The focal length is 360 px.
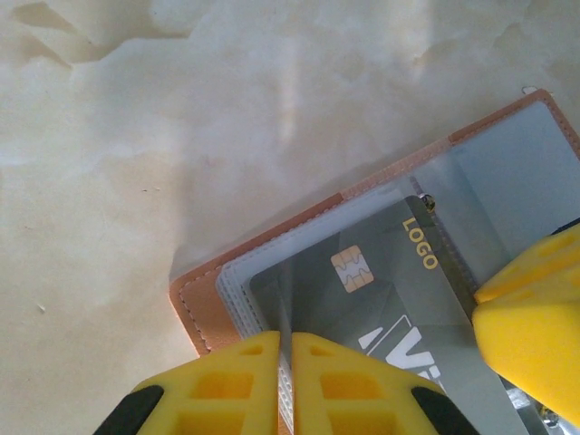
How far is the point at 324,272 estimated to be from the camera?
10.1cm

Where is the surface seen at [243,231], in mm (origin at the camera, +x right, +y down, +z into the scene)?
(-12, 3, 105)

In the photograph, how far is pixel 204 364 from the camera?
0.237ft

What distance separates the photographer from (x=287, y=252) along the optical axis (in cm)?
10.0

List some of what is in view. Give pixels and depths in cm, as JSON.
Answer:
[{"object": "pale table", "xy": [136, 136], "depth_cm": 10.1}]

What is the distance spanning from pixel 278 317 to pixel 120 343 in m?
0.04

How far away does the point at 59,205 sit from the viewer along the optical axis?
93mm

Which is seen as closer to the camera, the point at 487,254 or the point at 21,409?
the point at 21,409

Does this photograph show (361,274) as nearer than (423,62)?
Yes

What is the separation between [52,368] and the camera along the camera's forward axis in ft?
0.29

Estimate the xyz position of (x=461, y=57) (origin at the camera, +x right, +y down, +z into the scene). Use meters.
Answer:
(0.069, -0.063, 0.136)

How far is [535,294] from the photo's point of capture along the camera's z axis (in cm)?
7.7

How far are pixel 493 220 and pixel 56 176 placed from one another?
0.13 meters

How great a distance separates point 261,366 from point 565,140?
14.3 cm

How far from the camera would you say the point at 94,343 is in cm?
9.1

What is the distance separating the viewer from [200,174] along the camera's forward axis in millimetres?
104

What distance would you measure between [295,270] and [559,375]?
0.06 metres
